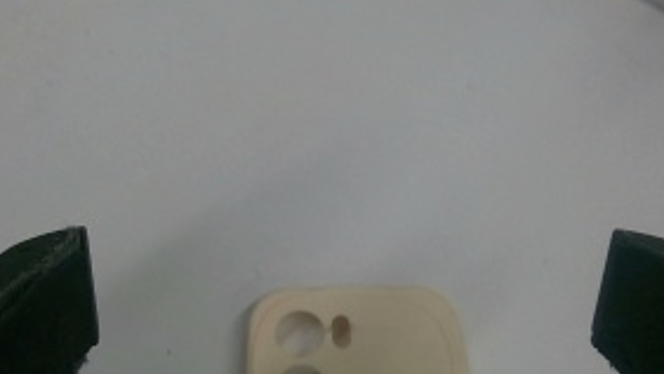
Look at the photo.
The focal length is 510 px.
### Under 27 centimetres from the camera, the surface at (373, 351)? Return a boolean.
True

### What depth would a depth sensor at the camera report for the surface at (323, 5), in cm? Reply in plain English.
About 31.2 centimetres.

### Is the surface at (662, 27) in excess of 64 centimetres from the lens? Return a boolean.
False

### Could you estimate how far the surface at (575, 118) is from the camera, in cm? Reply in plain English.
The surface at (575, 118) sits about 28.0 centimetres away.

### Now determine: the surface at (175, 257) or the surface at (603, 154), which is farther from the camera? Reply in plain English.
The more distant is the surface at (603, 154).

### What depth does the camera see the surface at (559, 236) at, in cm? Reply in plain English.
23.9 centimetres from the camera.

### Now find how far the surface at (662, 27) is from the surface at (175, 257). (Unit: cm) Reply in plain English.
31.7 centimetres

